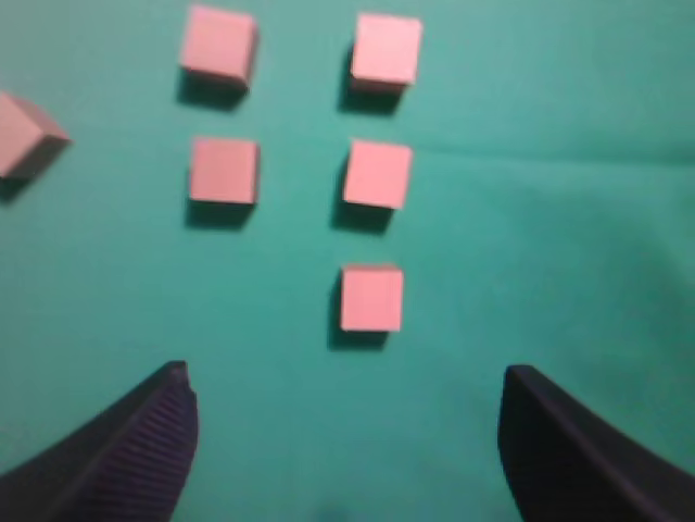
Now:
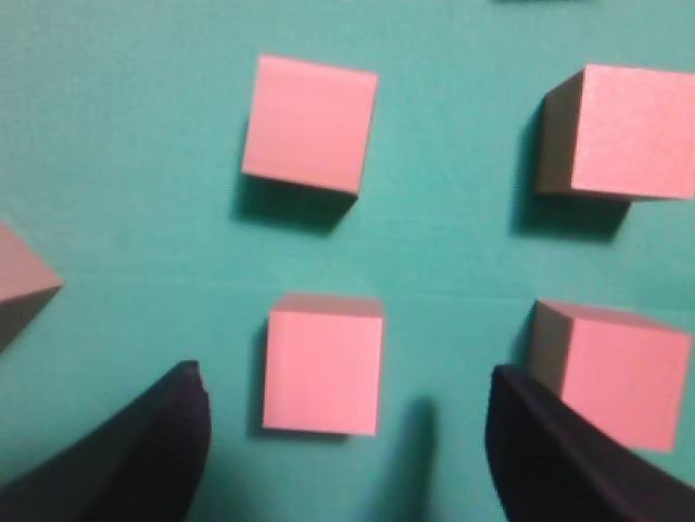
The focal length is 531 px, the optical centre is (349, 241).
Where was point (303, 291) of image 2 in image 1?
[217, 144]
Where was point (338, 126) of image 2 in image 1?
[226, 36]
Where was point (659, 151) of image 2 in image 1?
[394, 51]
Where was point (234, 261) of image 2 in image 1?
[175, 126]
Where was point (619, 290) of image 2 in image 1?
[399, 142]
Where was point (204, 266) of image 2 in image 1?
[157, 129]
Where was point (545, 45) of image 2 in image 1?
out of view
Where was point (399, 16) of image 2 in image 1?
out of view
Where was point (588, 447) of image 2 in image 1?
on the gripper
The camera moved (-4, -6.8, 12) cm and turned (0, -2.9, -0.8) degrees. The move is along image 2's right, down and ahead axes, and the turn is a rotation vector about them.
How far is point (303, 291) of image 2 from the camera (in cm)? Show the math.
In image 1: (217, 144)
Lens distortion: small
Without the rotation = (217, 144) rotated by (0, 2.9, 0.8) degrees = (247, 143)
Shift in y = 143 - 291 = -148 px
Pixels from centre = 143 - 241 = -98 px
Depth = (focal length * move down - pixels from centre * move ahead) / shift = (531 * (-6.8) - (-98) * 12) / (-148) = (-3610.8 - (-1176)) / (-148) = -2434.8 / (-148) = 16.5 cm
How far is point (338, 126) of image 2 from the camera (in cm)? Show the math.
In image 1: (226, 36)
Lens distortion: small
Without the rotation = (226, 36) rotated by (0, 2.9, 0.8) degrees = (257, 37)
Shift in y = 37 - 126 = -89 px
Pixels from centre = 37 - 241 = -204 px
Depth = (focal length * move down - pixels from centre * move ahead) / shift = (531 * (-6.8) - (-204) * 12) / (-89) = (-3610.8 - (-2448)) / (-89) = -1162.8 / (-89) = 13.1 cm
